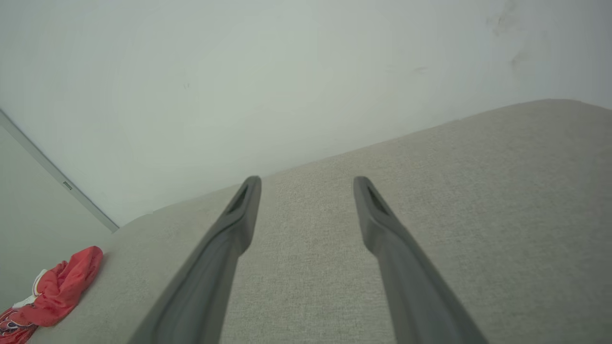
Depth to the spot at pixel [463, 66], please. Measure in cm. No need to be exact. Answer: approximately 50 cm
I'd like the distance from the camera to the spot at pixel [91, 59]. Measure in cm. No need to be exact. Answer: approximately 60 cm
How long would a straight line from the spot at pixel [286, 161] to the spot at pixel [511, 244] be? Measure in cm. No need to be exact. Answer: approximately 56 cm
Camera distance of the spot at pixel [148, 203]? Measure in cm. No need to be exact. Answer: approximately 88 cm
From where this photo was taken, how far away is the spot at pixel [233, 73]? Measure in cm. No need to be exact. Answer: approximately 58 cm
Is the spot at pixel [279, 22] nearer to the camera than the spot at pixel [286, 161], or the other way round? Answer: the spot at pixel [279, 22]
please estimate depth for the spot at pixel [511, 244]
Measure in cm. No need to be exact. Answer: approximately 20 cm
